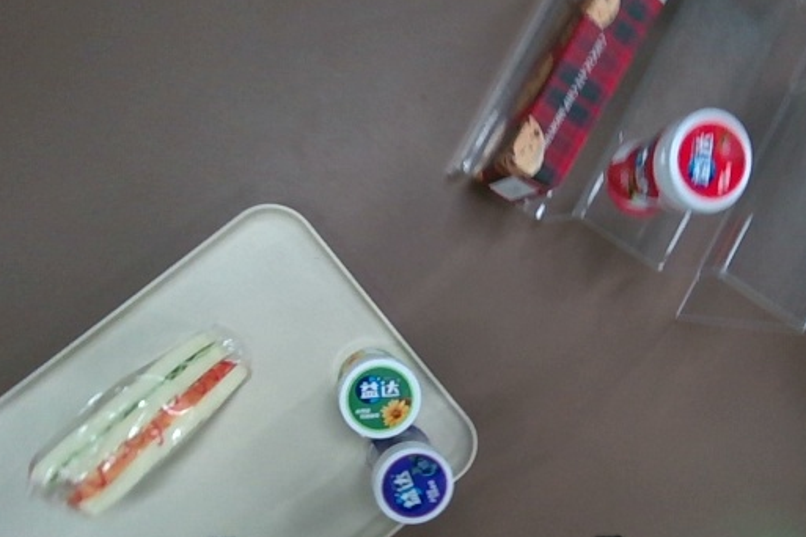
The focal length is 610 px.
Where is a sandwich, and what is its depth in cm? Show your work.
Position in the image: (139, 426)
Edges: (54, 496), (230, 338)
Size in the image = sqrt((230 - 54)^2 + (496 - 338)^2) = 237 px
Physical size ≈ 15.2 cm
Depth = focal length * physical size / size in the image = 610 * 15.2 / 237 = 39.1 cm
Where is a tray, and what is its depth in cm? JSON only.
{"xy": [264, 303], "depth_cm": 46.0}
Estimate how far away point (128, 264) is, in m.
0.439
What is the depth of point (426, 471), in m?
0.412
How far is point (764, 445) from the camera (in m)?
0.567
